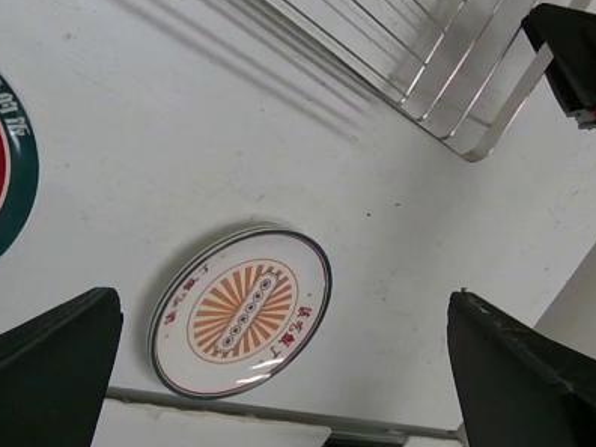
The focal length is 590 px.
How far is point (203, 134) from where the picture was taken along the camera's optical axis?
43.5cm

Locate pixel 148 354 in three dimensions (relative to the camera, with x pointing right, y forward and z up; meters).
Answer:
(-0.128, 0.504, -0.112)

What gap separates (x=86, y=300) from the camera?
13.3 cm

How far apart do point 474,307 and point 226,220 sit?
37.2 centimetres

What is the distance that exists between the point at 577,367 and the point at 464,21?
0.495 m

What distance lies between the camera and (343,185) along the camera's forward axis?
1.782ft

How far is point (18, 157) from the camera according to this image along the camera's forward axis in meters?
0.364

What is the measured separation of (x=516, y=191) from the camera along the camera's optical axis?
0.720 metres

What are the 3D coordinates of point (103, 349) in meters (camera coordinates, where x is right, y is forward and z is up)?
(-0.046, 0.139, -0.030)

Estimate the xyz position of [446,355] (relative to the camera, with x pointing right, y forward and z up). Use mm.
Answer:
(207, 819, -185)

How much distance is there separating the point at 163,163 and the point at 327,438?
460 mm

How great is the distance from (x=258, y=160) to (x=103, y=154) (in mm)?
124

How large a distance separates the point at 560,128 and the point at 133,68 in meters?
0.532

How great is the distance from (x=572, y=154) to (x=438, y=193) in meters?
0.242

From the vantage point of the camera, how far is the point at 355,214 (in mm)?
571

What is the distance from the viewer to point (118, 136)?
1.304 ft

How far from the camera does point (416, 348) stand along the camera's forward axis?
29.99 inches

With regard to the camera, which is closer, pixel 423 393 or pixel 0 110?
pixel 0 110

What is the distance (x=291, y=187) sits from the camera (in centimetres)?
50.7

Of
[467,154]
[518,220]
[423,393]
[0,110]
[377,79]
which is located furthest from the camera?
[423,393]

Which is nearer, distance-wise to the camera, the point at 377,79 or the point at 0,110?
the point at 0,110

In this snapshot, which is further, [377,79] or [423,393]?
[423,393]

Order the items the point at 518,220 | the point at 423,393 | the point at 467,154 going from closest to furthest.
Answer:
1. the point at 467,154
2. the point at 518,220
3. the point at 423,393
